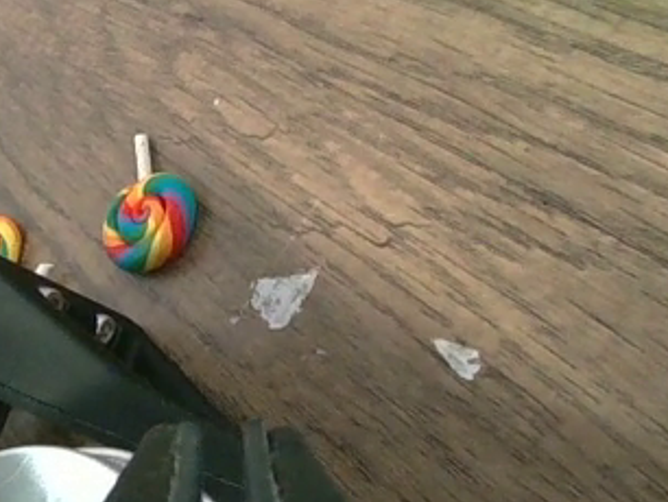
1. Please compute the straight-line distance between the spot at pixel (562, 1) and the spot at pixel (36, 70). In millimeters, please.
168mm.
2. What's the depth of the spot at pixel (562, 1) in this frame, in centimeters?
17.5cm.
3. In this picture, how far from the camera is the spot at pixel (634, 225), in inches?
6.0in.
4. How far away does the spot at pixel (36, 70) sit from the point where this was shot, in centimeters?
26.4cm.
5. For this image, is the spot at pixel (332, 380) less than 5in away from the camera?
No.
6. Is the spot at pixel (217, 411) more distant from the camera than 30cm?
No.
